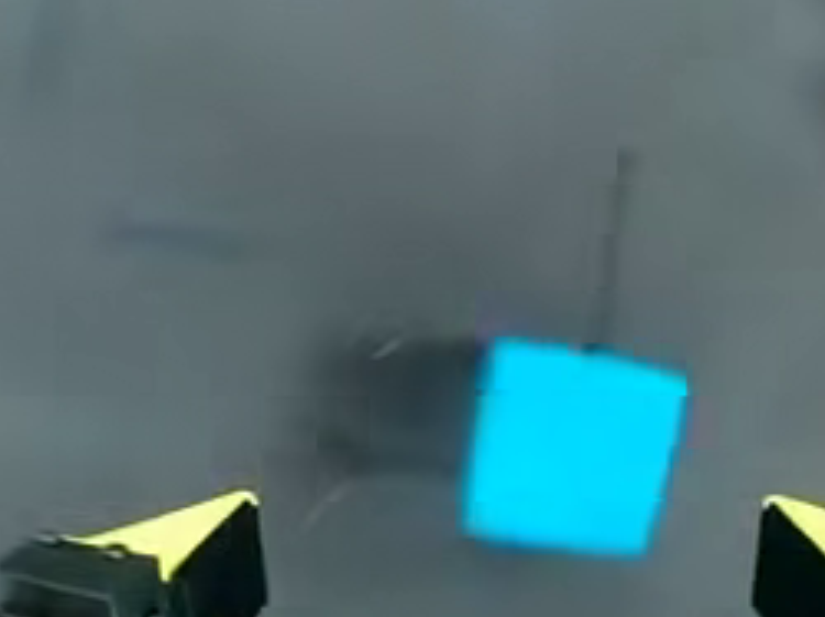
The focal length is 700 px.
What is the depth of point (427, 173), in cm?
13.4
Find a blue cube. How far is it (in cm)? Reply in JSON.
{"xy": [575, 443], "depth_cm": 10.5}
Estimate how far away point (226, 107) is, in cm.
13.1
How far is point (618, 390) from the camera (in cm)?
10.6
